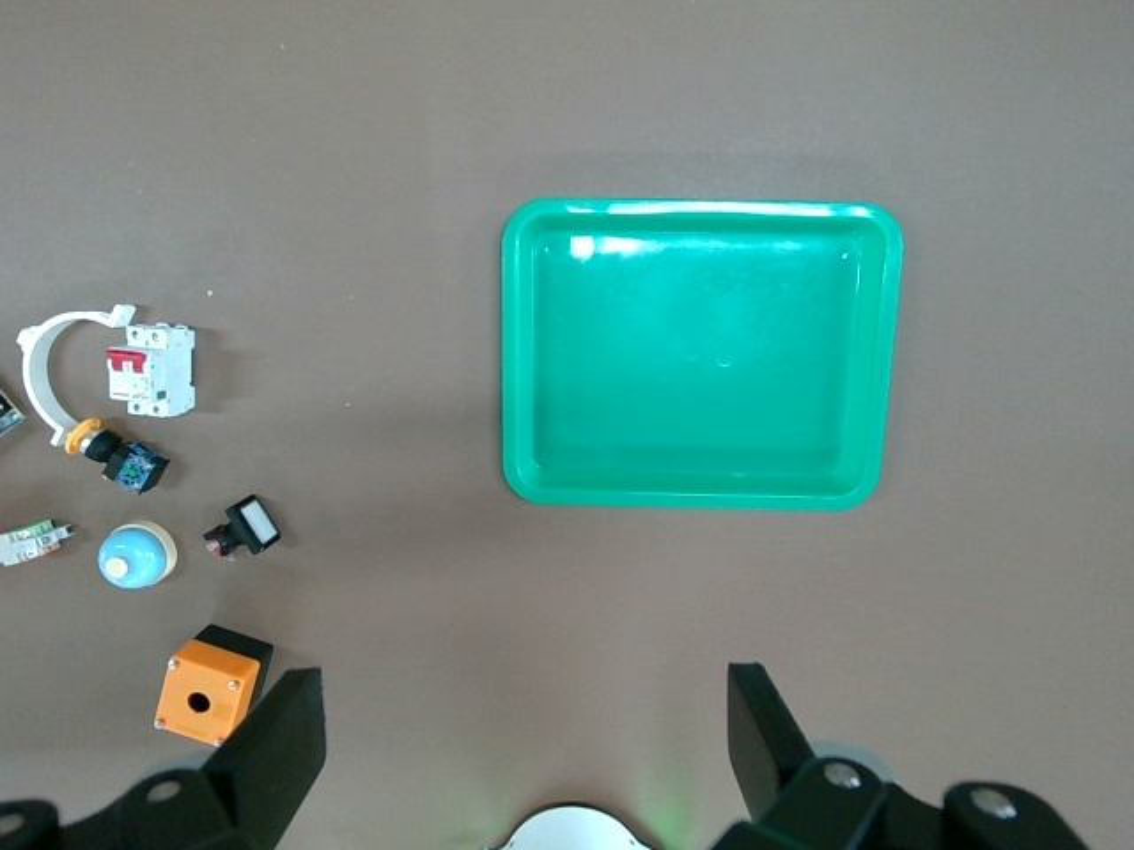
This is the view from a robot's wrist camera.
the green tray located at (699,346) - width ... 33.1 cm.
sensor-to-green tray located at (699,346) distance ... 61.0 cm.
